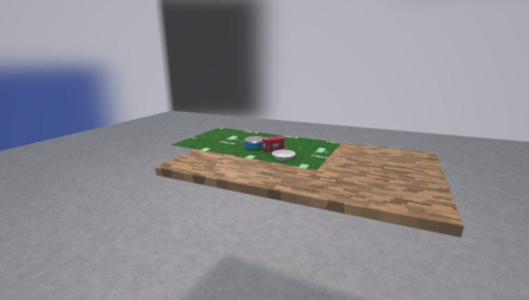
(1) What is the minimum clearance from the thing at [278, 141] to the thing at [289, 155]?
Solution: Approximately 29 millimetres
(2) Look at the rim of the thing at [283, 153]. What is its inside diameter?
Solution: Approximately 74 millimetres
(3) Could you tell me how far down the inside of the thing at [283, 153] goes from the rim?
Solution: Approximately 12 millimetres
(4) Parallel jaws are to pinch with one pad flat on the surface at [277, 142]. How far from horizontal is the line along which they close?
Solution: Approximately 1°
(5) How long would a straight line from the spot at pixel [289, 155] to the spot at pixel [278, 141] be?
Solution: Approximately 73 millimetres
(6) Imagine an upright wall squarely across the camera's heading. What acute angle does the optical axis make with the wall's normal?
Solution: Approximately 18°
